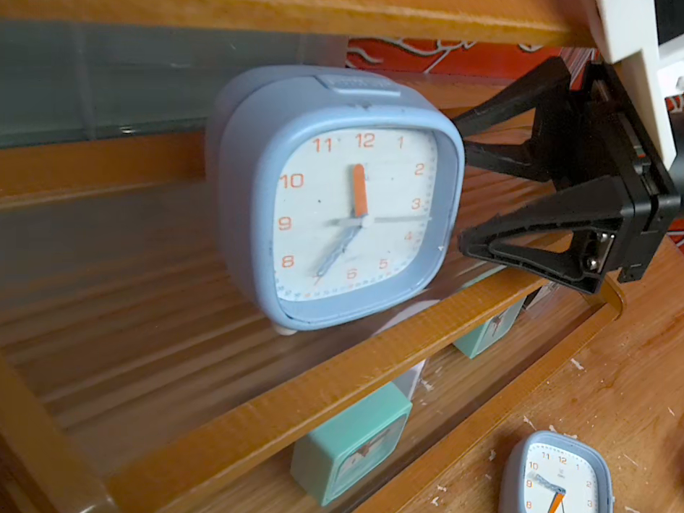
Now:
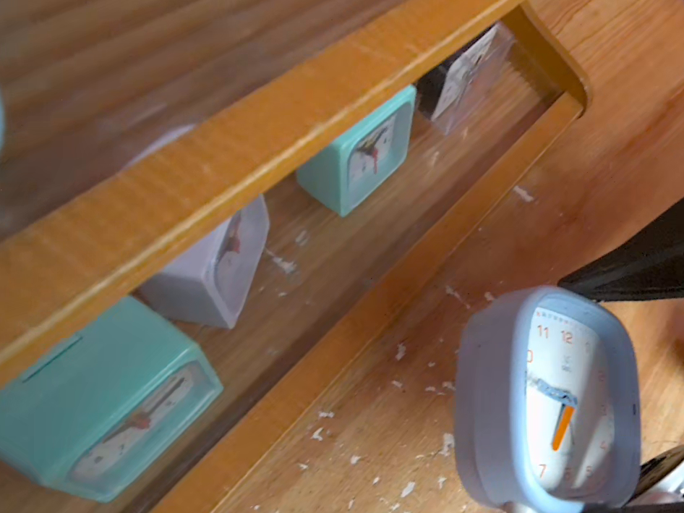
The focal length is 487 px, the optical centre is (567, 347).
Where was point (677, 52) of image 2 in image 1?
[681, 287]
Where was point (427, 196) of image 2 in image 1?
[515, 356]
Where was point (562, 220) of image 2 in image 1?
[602, 385]
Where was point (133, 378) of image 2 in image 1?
[381, 416]
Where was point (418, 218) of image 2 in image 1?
[509, 369]
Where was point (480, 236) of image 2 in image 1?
[547, 387]
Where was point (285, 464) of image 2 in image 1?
out of view
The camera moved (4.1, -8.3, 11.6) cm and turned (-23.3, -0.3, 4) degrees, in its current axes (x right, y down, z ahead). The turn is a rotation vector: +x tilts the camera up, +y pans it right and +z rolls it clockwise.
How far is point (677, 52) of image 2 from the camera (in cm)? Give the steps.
Match in image 1: (681, 287)
Lens distortion: small, but non-square pixels can throw off triangulation
Depth ≈ 54.3 cm
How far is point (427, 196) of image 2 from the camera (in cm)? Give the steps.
Match in image 1: (515, 356)
Lens distortion: small, but non-square pixels can throw off triangulation
Depth ≈ 33.4 cm
